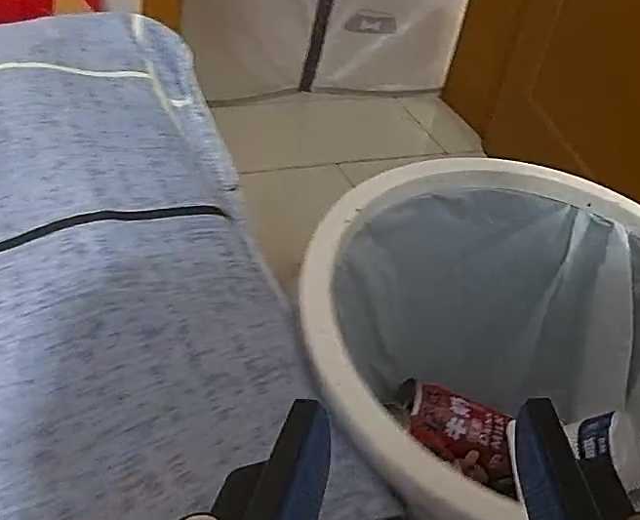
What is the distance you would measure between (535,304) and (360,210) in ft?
0.479

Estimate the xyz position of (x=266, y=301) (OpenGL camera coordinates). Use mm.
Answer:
(-22, -17, -244)

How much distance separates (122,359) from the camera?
204 mm

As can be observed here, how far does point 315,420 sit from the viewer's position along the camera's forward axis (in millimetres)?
114

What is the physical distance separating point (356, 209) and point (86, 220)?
0.422 ft

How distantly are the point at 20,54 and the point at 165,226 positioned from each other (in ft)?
0.730

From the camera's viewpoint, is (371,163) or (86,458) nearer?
(86,458)

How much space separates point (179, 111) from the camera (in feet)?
1.229

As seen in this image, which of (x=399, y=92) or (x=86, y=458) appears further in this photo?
(x=399, y=92)

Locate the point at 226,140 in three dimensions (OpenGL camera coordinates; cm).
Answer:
(-21.2, 26.3, -131.0)

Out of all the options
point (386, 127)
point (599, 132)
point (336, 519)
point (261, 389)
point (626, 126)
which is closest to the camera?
point (336, 519)

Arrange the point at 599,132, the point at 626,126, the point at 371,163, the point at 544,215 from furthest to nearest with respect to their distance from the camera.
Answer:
the point at 371,163, the point at 599,132, the point at 626,126, the point at 544,215

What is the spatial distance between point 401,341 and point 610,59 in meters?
0.819

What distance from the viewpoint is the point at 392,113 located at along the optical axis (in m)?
1.507

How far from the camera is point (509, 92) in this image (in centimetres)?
128.2

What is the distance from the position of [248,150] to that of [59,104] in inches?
38.31

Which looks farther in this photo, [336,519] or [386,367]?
[386,367]

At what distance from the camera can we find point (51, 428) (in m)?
0.181

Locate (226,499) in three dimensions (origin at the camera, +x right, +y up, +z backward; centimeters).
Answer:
(-1.6, -3.9, -9.2)

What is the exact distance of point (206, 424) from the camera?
0.621ft

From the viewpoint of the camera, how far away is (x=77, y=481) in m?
0.168

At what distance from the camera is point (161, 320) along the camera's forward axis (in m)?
0.220

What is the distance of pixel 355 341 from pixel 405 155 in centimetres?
110.3
